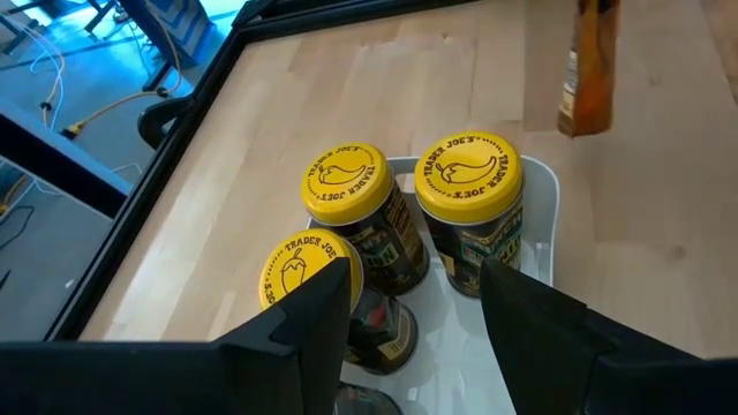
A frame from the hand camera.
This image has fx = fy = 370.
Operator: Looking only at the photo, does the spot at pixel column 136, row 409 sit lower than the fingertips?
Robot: Yes.
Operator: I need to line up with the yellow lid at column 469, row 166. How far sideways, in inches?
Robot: Right: 1.3 in.
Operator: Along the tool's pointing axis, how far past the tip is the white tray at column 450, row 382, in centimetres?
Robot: About 7.9 cm.
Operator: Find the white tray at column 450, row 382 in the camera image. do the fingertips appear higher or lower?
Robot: Higher.
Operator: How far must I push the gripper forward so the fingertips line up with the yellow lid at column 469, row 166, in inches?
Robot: About 2.8 in.
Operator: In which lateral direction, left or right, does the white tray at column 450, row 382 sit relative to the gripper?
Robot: Right.
